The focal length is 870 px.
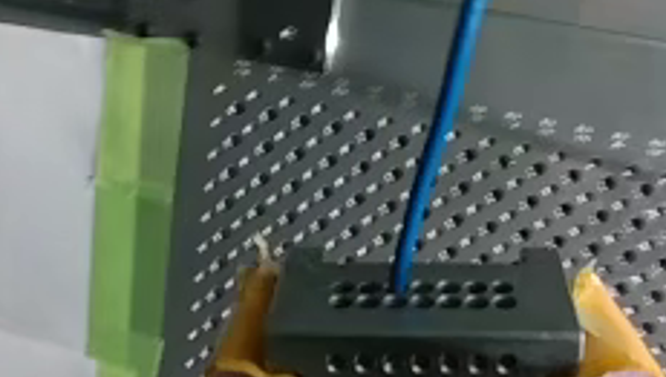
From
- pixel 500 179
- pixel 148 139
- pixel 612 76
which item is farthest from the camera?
pixel 148 139

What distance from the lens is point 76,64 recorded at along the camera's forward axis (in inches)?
21.05

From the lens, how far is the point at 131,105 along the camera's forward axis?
53.1 cm

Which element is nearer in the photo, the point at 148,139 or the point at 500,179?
the point at 500,179

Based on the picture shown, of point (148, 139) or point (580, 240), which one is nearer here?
point (580, 240)

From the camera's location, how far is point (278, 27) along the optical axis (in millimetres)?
490

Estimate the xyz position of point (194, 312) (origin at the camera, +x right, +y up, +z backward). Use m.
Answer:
(-0.087, -0.078, -0.560)

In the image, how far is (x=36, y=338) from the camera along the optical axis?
59.6cm

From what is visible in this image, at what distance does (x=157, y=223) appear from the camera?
0.549 meters

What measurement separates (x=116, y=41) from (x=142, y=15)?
0.023 metres

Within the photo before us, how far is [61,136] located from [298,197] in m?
0.152

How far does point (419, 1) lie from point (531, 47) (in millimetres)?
66

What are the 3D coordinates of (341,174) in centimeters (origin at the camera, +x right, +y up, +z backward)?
(0.5, 0.8, -50.9)

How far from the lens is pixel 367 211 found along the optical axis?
1.677ft

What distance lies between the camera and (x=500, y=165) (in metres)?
0.485

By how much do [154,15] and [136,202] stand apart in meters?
0.116

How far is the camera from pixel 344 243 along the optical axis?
0.521 metres
